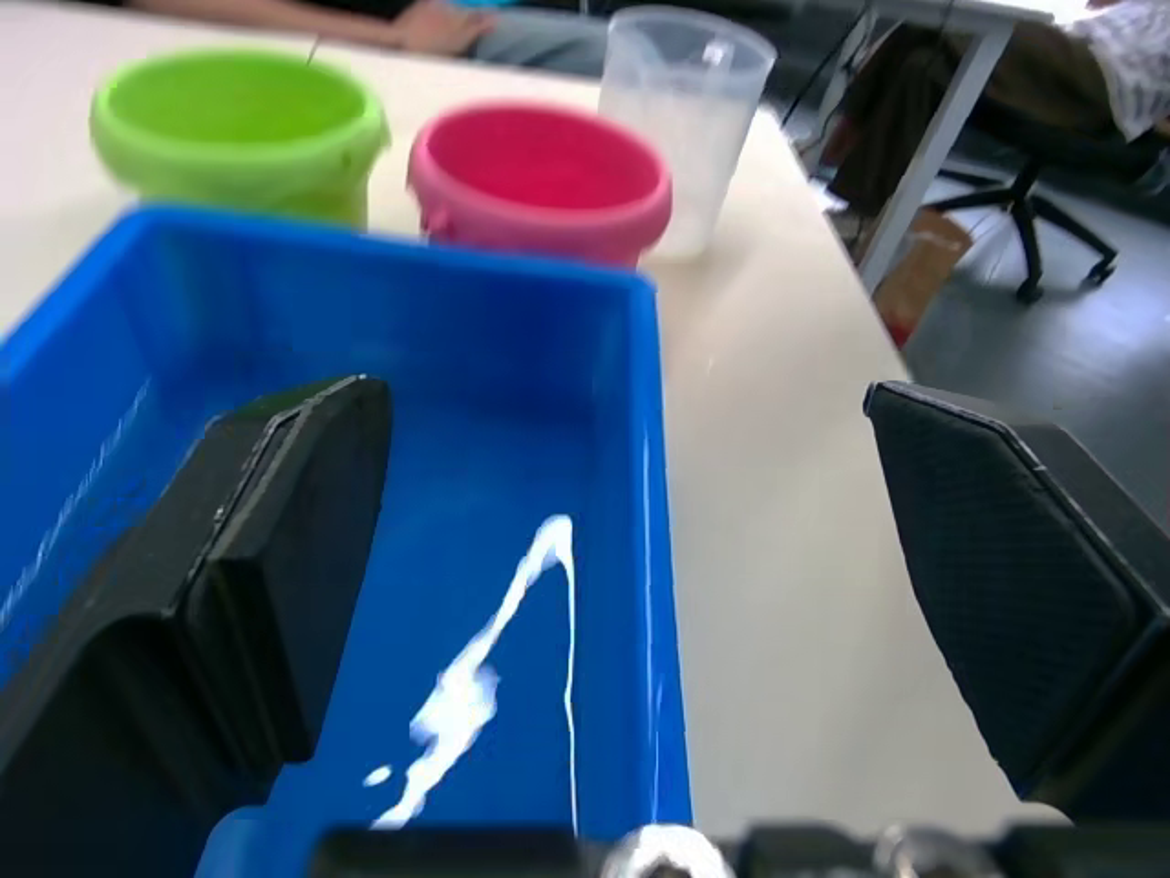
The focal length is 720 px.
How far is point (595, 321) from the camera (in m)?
0.291
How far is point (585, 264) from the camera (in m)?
0.286
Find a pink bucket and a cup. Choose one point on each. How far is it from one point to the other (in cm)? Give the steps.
Pink bucket: at (525, 178), depth ≈ 37.6 cm
Cup: at (684, 74), depth ≈ 38.2 cm
Difference across the image ≈ 10.2 cm
Depth difference = 38.2 - 37.6 = 0.6 cm
Straight-line distance = √(difference across the image² + depth difference²) = √(10.2² + 0.6²) = 10.2 cm
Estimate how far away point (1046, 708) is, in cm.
6.6
